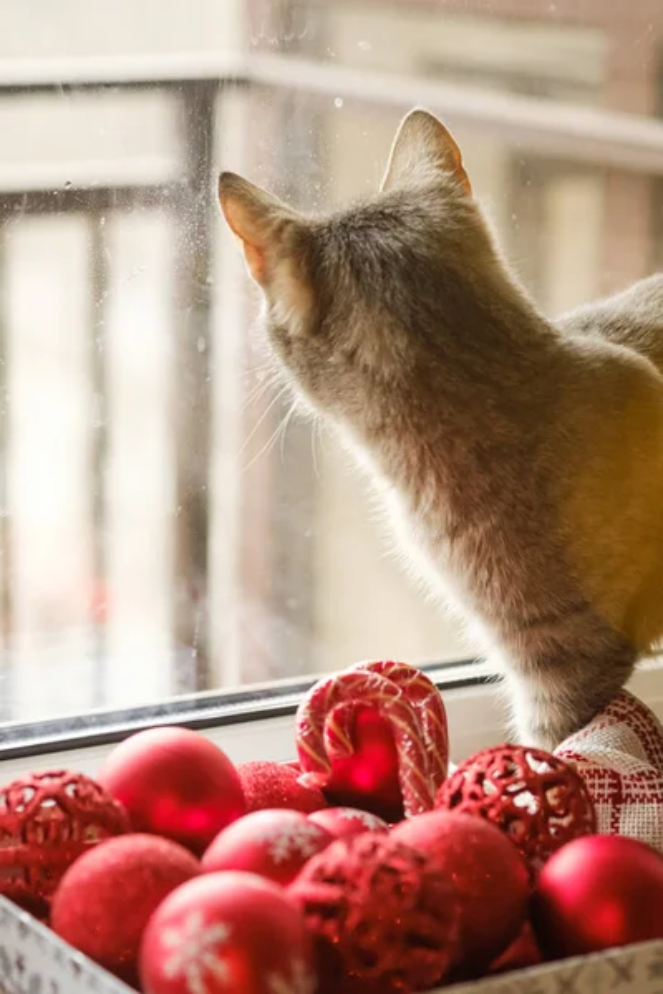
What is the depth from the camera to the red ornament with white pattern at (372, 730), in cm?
119.8
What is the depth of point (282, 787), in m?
1.172
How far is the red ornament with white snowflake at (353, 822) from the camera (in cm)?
111.4
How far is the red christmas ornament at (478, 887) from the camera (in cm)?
104.9
